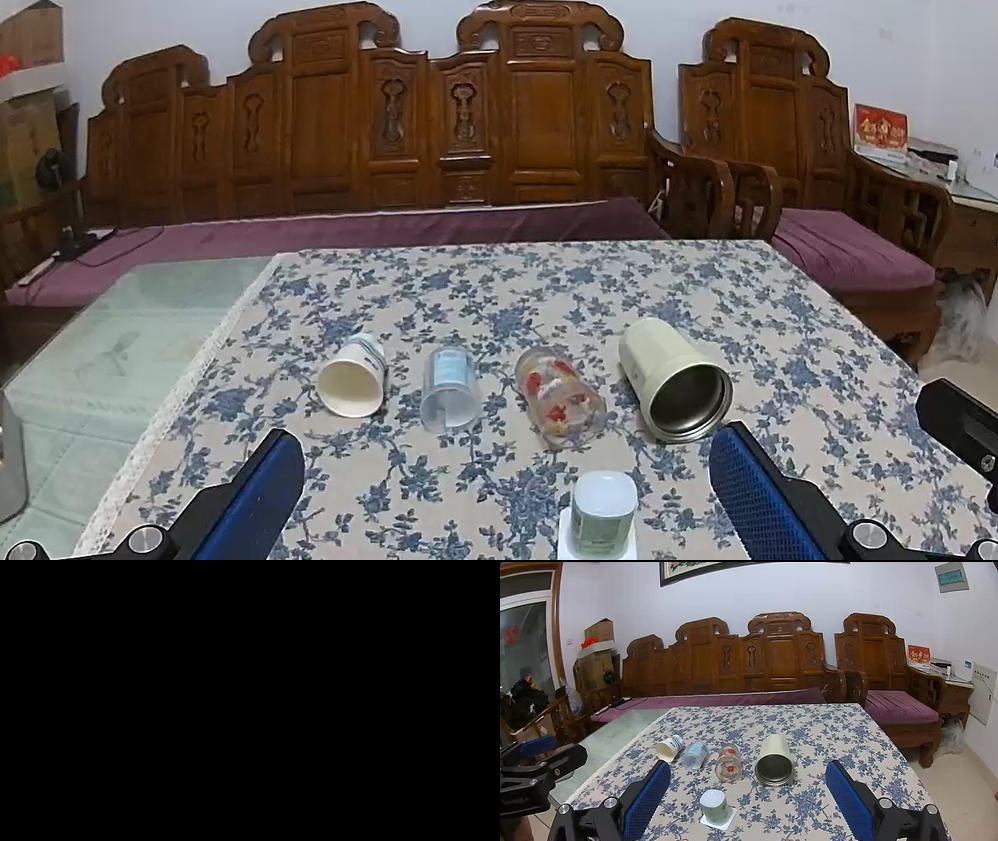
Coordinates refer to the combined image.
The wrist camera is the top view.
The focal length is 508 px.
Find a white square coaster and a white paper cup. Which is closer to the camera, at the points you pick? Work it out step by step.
White square coaster: pixel (568, 559), depth ≈ 35.5 cm
White paper cup: pixel (353, 385), depth ≈ 50.2 cm
Compare the depths: 35.5 < 50.2
Closer: white square coaster
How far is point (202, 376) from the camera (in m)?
0.561
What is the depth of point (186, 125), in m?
1.465
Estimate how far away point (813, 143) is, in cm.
153.2
